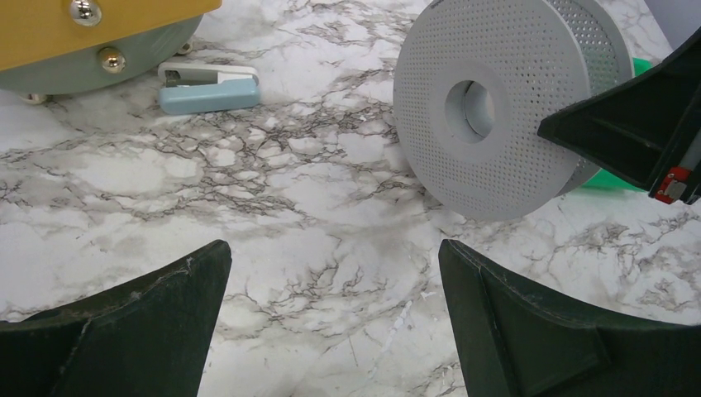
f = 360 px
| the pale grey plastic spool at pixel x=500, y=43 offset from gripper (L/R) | right: 5 in |
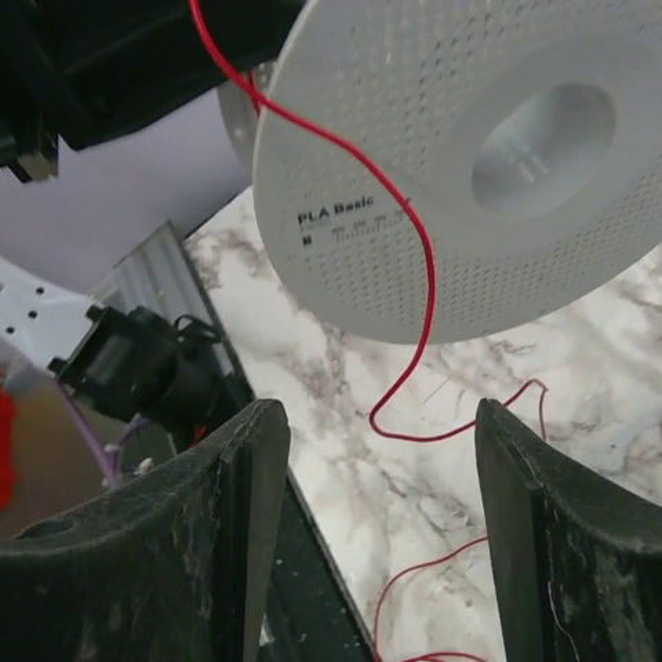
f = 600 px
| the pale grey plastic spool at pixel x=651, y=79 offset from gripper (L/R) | right: 3 in |
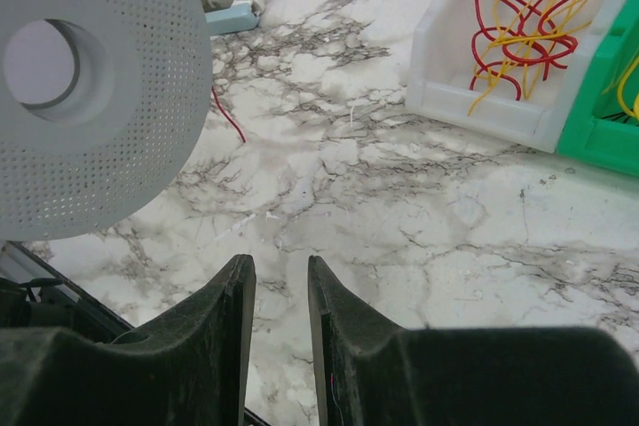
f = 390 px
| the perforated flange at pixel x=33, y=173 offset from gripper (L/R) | left: 5 in |
